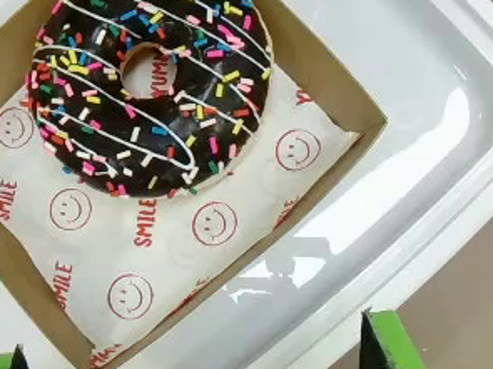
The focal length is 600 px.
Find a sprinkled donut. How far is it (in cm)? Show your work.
Pixel: (159, 144)
Edges: (27, 78), (269, 78)
Span in pixels = 269 - 27 = 242 px
True span ≈ 9.1 cm
Distance from the camera = focal length × true span / span in pixels = 600 × 9.1 / 242 = 22.6 cm
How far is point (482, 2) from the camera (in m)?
0.211
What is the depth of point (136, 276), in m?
0.241
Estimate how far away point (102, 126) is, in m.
0.213
